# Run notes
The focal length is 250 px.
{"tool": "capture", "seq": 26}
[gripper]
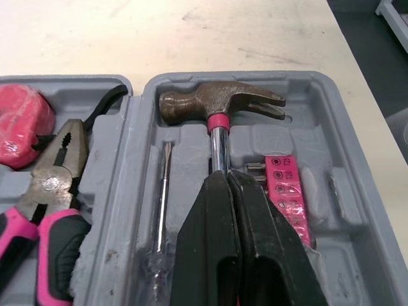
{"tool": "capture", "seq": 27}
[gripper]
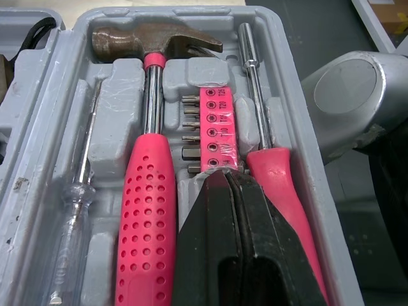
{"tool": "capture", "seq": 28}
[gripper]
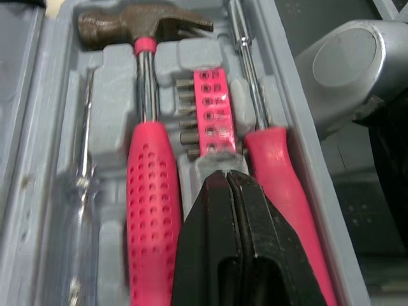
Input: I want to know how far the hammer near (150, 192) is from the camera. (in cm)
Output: 10
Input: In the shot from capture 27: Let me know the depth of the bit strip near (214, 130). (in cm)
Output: 11
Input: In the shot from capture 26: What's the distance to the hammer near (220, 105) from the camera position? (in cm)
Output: 15
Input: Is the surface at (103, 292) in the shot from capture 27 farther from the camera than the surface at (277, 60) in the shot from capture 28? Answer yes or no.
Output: No
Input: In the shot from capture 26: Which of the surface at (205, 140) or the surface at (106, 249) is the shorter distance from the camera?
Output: surface at (106, 249)
